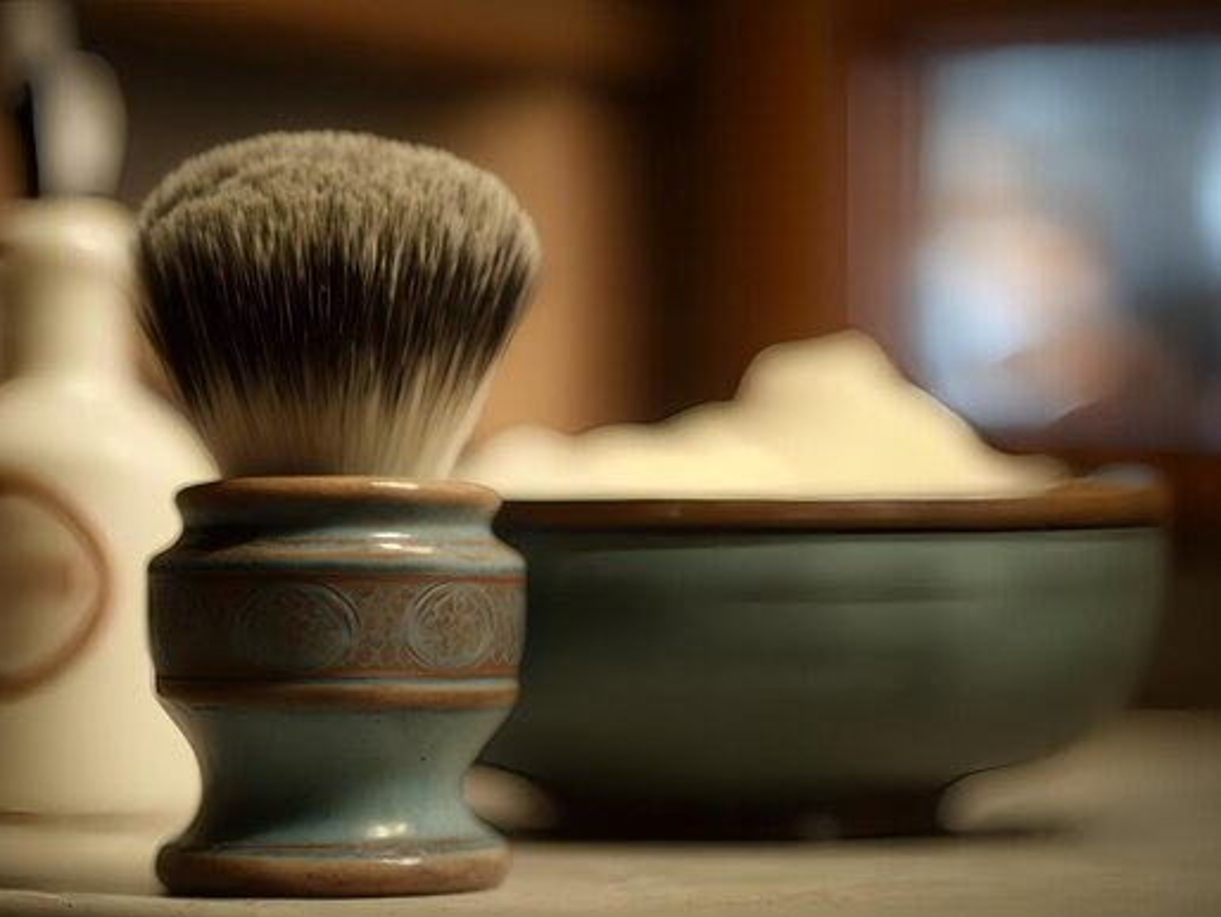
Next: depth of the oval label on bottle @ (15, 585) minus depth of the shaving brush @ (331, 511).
9.8cm
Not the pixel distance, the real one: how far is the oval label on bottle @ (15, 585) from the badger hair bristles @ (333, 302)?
12.6cm
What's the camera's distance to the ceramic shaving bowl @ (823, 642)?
59.0cm
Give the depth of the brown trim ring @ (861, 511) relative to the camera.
59.2cm
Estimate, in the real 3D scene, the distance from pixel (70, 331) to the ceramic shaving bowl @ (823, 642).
16.1cm
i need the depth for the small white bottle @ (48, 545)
63.3cm
